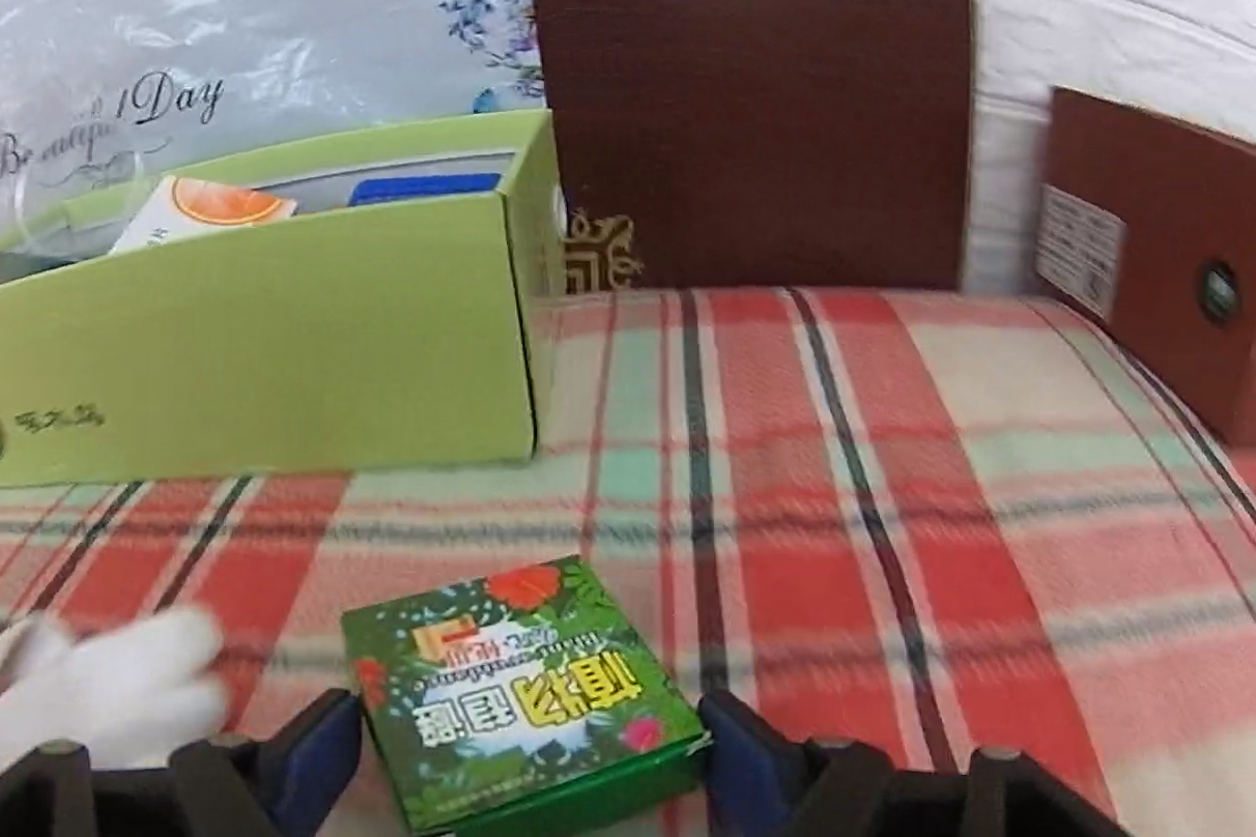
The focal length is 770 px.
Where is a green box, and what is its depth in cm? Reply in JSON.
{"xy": [525, 718], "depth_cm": 12.8}
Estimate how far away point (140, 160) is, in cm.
34.1
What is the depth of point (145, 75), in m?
0.312
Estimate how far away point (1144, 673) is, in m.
0.148
